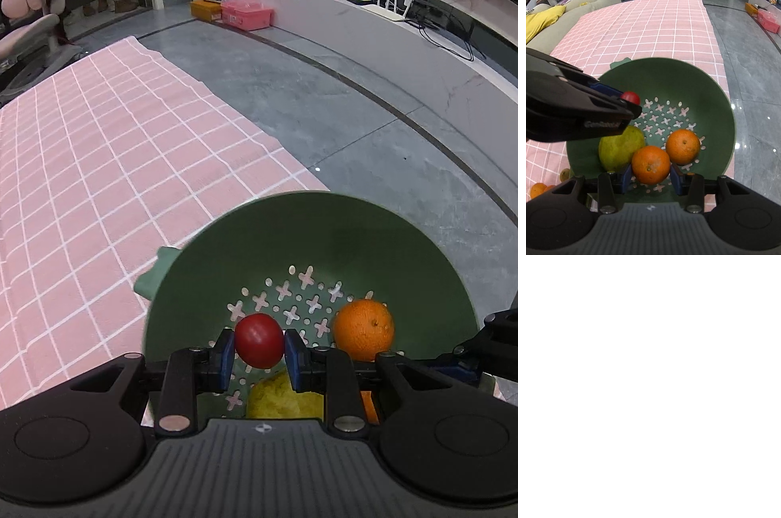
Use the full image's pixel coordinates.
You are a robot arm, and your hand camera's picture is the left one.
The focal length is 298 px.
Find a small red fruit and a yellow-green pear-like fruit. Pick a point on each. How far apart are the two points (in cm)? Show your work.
Small red fruit: at (260, 339), depth ≈ 14.5 cm
Yellow-green pear-like fruit: at (282, 398), depth ≈ 15.6 cm
Difference across the image ≈ 4.0 cm
Depth difference = 15.6 - 14.5 = 1.1 cm
Total distance = √(difference across the image² + depth difference²) = √(4.0² + 1.1²) = 4.1 cm
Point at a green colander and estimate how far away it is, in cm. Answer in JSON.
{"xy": [400, 247], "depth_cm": 19.1}
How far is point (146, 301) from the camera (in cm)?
23.6
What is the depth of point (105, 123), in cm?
33.9
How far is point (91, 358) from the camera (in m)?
0.212
